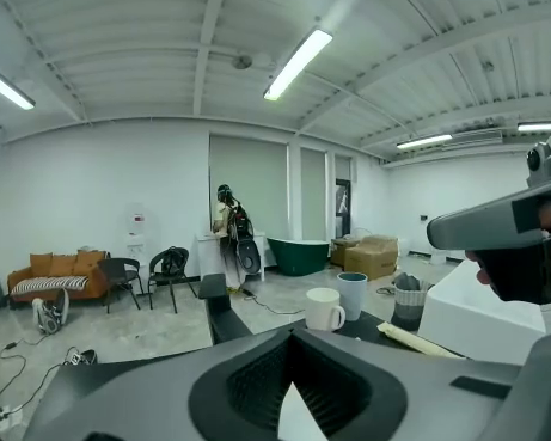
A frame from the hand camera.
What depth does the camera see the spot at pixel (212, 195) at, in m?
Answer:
2.950 meters
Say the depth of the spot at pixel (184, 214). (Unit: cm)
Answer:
269.7 centimeters
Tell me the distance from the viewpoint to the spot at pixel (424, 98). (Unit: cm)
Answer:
197.3 centimeters
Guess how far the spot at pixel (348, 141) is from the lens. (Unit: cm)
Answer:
377.7 centimeters
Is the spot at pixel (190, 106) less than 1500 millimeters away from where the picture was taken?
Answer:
No
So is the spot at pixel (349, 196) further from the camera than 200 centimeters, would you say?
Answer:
Yes
